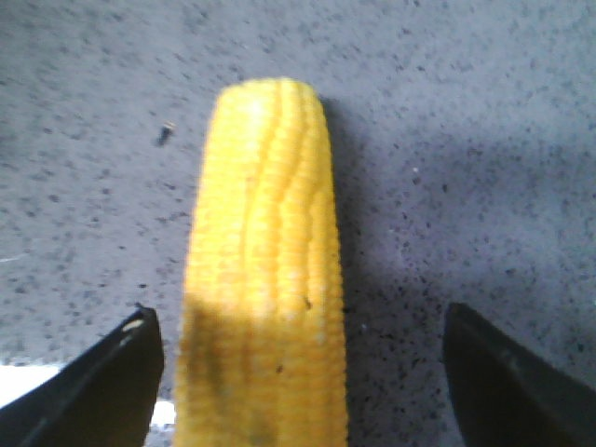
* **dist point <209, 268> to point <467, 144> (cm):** 11.8
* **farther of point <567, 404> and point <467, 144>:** point <467, 144>
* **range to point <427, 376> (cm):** 16.8
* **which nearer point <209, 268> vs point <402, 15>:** point <209, 268>
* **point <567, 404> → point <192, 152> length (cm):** 14.9
